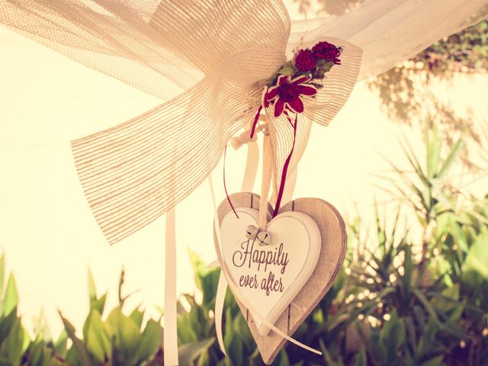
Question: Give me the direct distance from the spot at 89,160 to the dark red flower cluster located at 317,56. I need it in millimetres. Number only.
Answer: 256

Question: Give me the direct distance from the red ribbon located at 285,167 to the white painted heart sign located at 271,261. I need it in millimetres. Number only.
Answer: 106

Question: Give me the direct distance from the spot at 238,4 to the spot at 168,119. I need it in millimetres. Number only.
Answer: 130

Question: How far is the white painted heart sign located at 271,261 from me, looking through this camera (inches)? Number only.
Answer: 33.7

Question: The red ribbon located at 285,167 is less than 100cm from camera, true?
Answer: Yes

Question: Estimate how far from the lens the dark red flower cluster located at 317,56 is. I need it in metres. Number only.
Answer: 0.805

